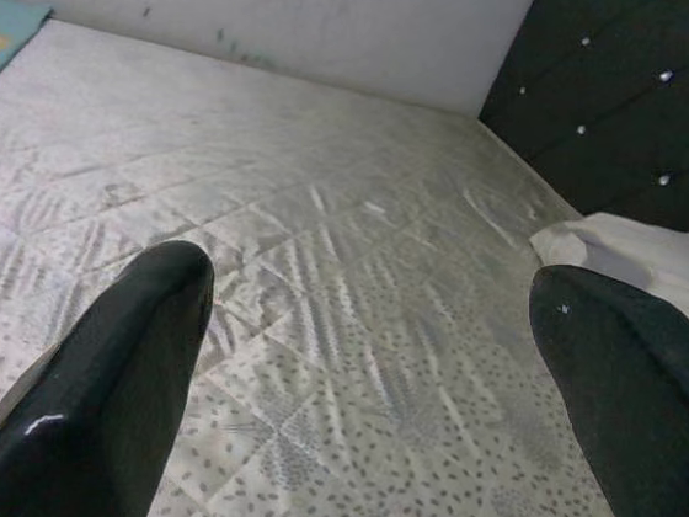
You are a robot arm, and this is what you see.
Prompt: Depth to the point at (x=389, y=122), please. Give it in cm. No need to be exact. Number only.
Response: 126

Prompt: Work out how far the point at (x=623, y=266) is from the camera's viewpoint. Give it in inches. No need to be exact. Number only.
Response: 29

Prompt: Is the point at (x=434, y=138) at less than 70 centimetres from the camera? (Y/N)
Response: N.

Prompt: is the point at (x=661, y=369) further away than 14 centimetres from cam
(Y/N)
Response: N.

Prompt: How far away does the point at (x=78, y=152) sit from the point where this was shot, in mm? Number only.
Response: 725

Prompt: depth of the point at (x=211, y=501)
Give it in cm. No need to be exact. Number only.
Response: 40

